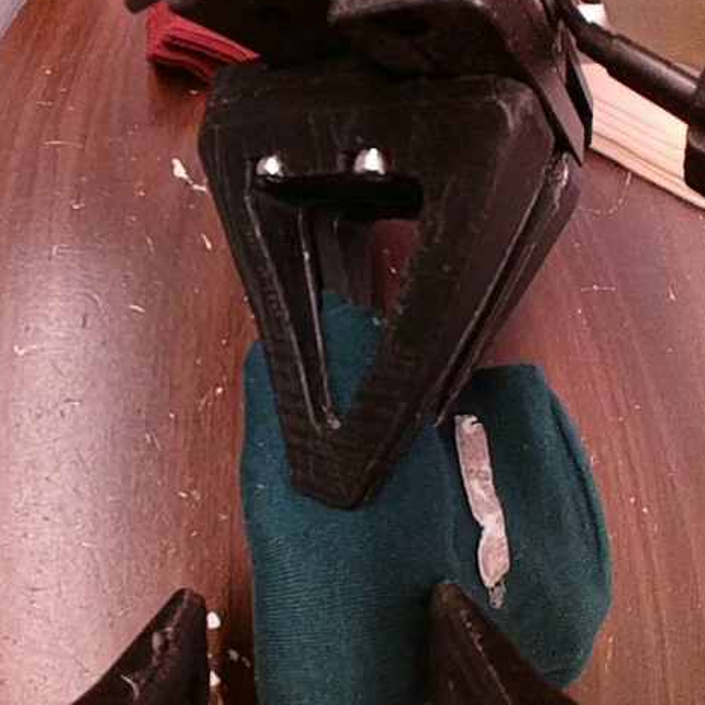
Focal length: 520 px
finger alignment to the dark teal fabric sock @ <344, 580>	0.2 inches to the right, 0.5 inches up
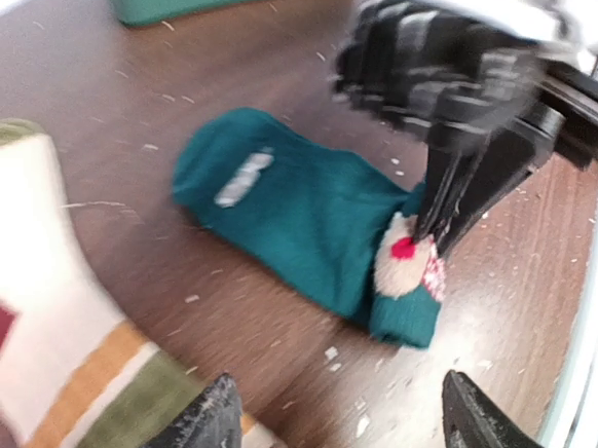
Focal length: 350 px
finger alignment to the sock @ <306, 207>	0.7 inches to the left, 0.6 inches up
